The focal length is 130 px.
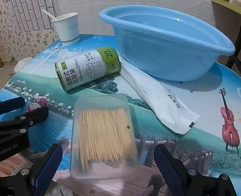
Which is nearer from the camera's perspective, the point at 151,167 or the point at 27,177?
the point at 27,177

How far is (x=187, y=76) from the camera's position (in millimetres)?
183

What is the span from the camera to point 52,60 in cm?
26.7

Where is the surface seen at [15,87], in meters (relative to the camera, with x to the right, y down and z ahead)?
(-0.222, -0.028, 0.209)

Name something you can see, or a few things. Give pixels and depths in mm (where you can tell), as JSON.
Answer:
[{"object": "white sachet", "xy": [160, 101], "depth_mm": 158}, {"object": "toy", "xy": [37, 102]}, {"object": "blue basin", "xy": [160, 58], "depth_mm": 165}]

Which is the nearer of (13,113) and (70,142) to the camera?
(70,142)

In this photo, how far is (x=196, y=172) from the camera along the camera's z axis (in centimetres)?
6.6

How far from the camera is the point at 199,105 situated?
0.581 ft

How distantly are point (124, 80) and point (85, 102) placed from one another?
0.254 ft

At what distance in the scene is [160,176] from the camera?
0.112 meters

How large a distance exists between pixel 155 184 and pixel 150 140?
0.167 ft

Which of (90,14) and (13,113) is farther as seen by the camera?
(90,14)

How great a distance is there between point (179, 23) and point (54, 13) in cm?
84.2

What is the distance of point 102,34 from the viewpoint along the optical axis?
0.751m

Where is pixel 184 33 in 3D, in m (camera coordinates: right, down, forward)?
(0.167, -0.166, 0.272)

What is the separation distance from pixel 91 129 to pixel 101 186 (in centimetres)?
6.3

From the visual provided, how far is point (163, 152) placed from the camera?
0.305 feet

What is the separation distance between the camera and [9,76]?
117.2 centimetres
